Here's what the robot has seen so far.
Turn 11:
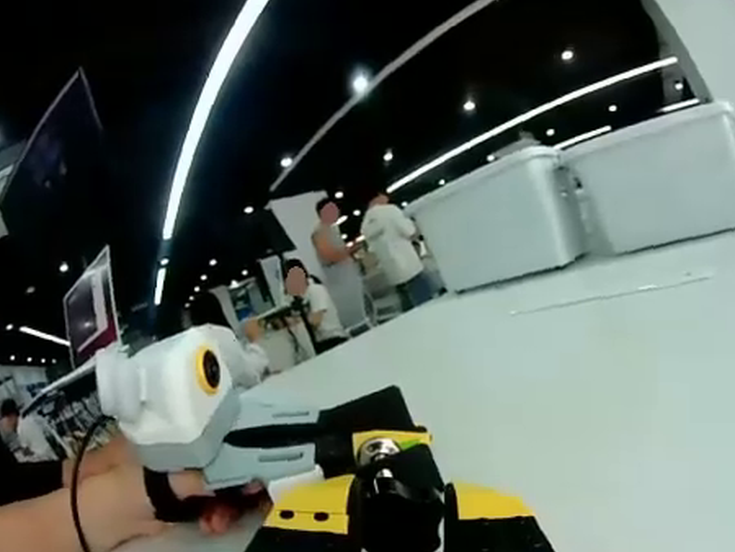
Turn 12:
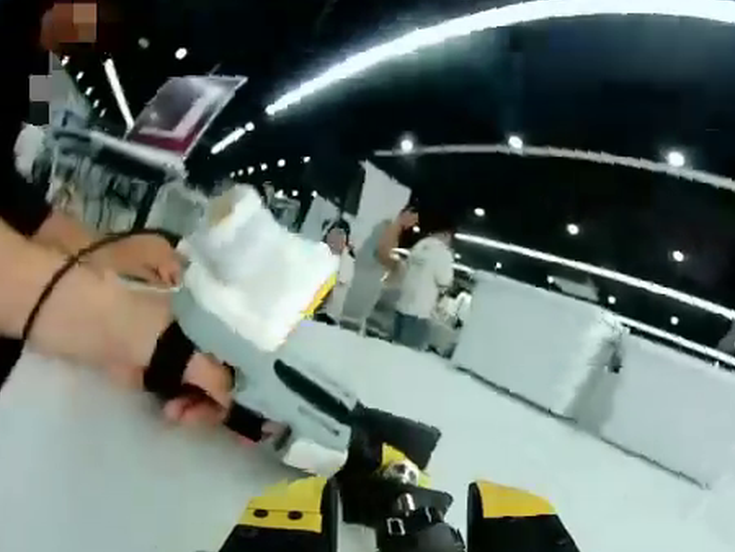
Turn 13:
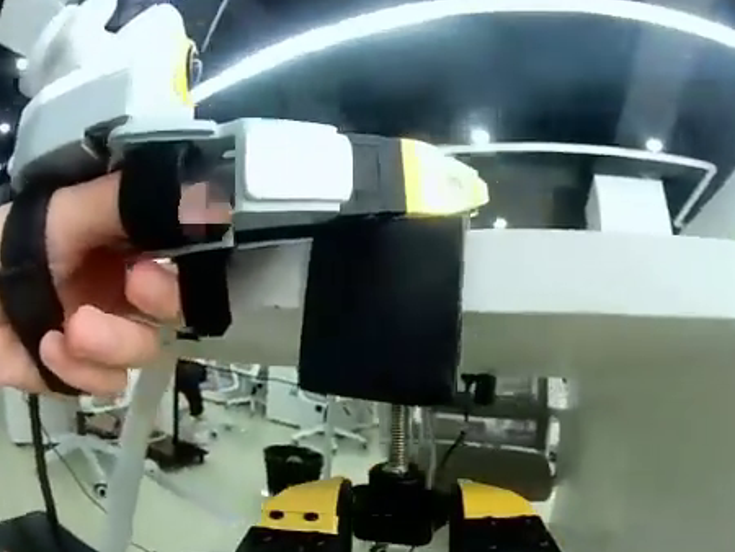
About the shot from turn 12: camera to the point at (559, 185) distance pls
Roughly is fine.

3.5 meters from the camera.

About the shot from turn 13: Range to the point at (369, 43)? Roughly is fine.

Its depth is about 2.2 meters.

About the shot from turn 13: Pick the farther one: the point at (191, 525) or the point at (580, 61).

The point at (580, 61) is further away.

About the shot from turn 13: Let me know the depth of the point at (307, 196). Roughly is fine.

Looks like 0.1 meters.

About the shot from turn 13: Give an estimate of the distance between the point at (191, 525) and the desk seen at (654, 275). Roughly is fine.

Looks like 1.4 meters.

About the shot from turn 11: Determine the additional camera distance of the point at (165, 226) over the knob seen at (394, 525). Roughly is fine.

3.8 meters behind.

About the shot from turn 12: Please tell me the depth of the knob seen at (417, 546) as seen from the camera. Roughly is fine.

It's about 0.1 meters away.

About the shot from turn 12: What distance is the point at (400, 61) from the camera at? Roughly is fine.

About 2.9 meters from the camera.

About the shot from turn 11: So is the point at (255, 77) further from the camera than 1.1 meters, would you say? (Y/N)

Y

